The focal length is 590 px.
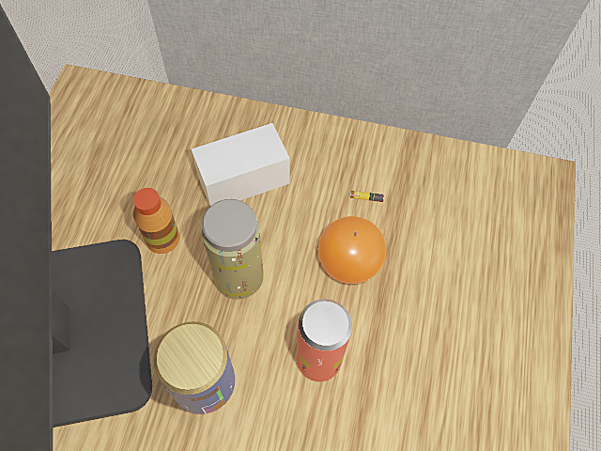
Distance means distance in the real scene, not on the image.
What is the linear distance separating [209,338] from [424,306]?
0.922ft

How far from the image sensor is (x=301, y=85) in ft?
4.24

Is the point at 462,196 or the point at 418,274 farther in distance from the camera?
the point at 462,196

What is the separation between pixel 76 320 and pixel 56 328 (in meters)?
0.05

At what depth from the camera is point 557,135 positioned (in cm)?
180.7

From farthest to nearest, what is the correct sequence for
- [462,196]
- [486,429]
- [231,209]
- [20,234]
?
[462,196] → [486,429] → [231,209] → [20,234]

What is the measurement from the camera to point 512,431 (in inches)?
26.01

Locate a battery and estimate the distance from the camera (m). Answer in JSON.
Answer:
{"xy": [366, 195], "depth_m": 0.789}

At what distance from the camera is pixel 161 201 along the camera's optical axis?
0.69m

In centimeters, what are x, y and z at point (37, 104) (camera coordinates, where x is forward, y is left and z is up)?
(68.3, 31.2, 14.3)

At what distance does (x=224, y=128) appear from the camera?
2.787 ft

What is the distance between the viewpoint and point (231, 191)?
76.4 centimetres

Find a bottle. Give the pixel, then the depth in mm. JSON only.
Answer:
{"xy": [155, 221], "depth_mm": 686}

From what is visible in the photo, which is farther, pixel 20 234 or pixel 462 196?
pixel 462 196

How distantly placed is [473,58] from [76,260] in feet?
2.65

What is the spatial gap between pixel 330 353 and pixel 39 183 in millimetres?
369

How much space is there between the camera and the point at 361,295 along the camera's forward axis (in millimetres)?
732

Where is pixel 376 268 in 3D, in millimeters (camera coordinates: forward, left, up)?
(695, -89, -50)

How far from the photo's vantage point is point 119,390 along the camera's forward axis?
0.66 m

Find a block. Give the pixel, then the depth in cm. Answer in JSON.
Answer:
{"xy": [242, 164], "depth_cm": 74.7}

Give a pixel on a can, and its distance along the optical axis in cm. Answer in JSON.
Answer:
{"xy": [195, 366], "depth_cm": 57.5}
